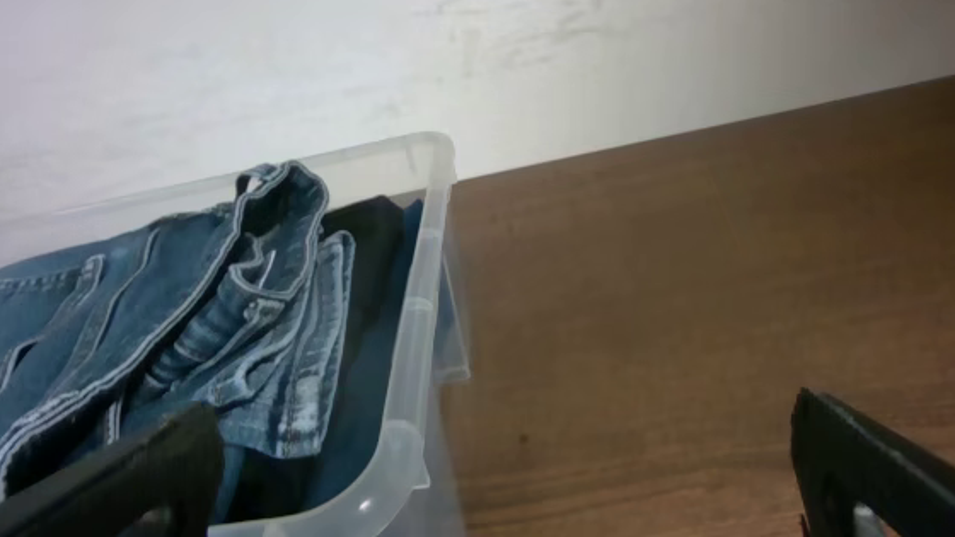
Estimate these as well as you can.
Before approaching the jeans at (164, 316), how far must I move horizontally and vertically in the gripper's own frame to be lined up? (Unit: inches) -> left: 5.2 inches, then down: 2.2 inches
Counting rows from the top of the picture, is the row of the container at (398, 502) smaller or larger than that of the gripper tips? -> larger
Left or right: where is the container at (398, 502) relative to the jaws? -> left
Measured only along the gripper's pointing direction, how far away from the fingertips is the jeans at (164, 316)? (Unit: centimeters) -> 12.0 centimeters
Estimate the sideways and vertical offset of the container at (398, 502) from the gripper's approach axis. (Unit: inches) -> left: 0.9 inches, then down: 2.2 inches
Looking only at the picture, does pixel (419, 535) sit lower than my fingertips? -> yes
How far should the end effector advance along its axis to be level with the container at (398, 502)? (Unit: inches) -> 1.2 inches
